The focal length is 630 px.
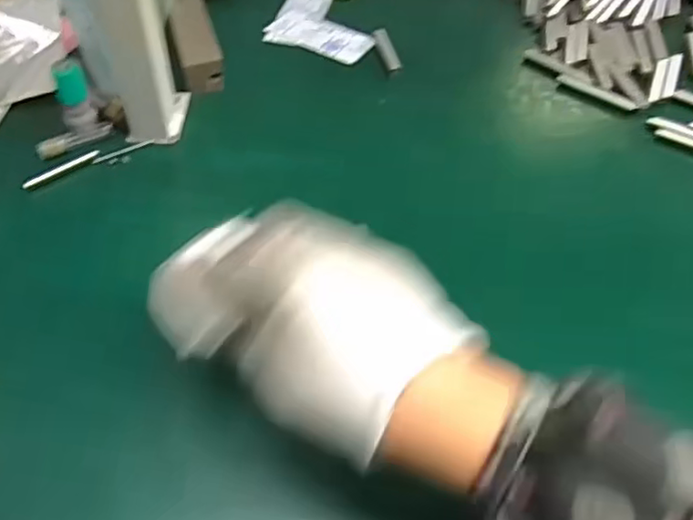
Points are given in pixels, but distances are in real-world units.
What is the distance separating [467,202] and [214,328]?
24.7 cm

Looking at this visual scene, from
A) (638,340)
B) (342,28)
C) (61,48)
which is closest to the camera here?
(638,340)

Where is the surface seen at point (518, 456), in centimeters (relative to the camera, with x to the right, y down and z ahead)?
(5.4, 6.3, 21.8)

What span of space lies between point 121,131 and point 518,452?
0.377m

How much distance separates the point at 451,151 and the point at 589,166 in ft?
0.298

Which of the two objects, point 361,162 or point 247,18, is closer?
point 361,162

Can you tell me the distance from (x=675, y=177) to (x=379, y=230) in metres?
0.195

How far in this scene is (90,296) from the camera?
0.399 metres

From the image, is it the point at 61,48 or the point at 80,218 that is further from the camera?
the point at 61,48

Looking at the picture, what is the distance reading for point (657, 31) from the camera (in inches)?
22.55

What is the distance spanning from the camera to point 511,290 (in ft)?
1.457

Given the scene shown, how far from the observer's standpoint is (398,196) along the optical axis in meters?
0.476

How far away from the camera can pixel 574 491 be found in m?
0.207

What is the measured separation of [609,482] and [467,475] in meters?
0.041

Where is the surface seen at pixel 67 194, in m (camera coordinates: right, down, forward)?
(-0.207, -0.048, 0.433)

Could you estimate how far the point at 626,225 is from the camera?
0.440 metres

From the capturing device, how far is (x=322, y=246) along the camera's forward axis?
268 millimetres

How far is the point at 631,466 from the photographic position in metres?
0.209

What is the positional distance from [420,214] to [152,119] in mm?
210

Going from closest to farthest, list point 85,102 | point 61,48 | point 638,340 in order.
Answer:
point 638,340 < point 85,102 < point 61,48

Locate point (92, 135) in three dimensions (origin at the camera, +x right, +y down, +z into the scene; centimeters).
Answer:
(-19.9, -9.8, 46.1)

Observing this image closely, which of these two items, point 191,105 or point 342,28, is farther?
point 342,28

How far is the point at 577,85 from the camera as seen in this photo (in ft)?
1.712
